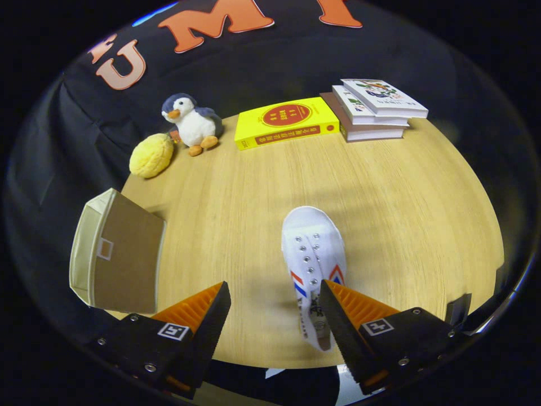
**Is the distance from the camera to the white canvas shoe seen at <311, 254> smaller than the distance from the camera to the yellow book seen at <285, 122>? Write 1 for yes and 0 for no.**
1

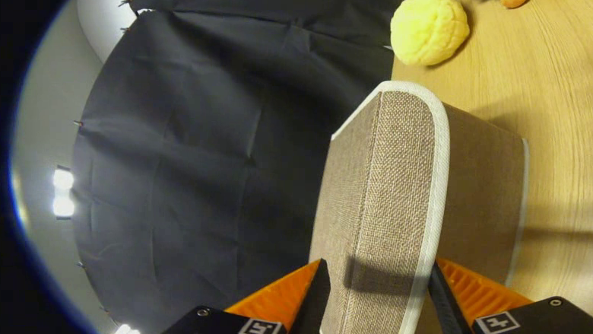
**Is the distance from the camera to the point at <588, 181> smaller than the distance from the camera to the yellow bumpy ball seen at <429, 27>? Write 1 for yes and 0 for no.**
1

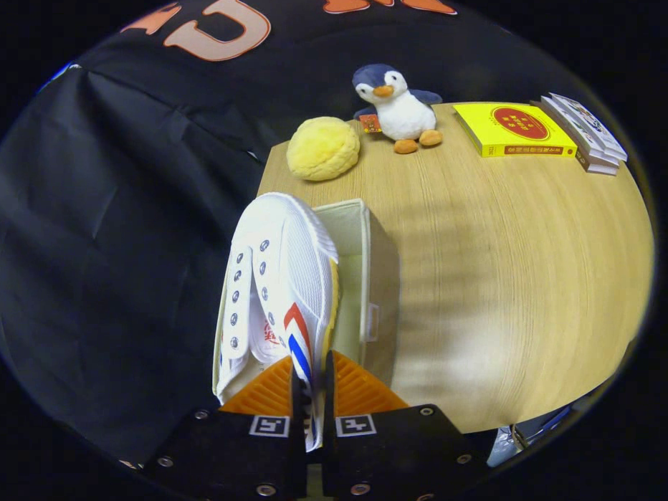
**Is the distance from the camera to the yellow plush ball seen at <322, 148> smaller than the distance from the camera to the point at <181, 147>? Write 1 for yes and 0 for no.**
1

